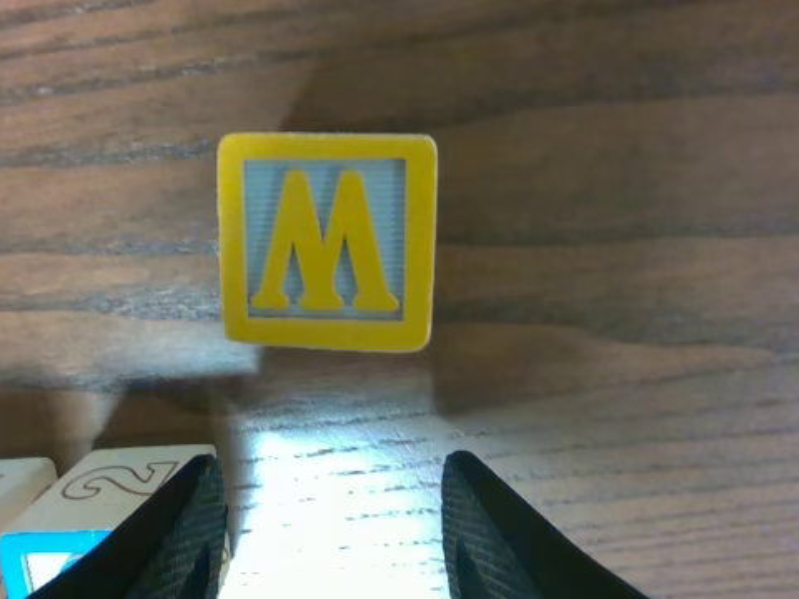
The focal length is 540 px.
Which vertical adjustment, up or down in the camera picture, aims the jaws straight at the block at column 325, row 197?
up
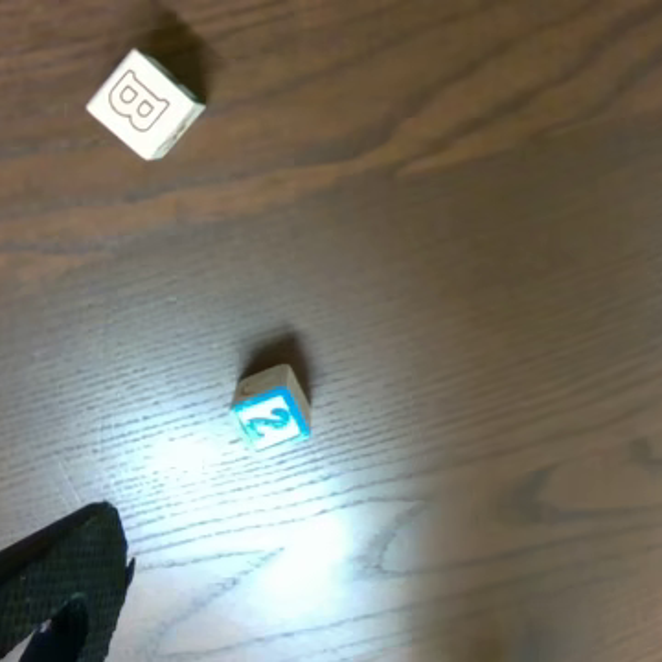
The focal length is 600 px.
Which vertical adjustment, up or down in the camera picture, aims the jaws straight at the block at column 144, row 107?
up
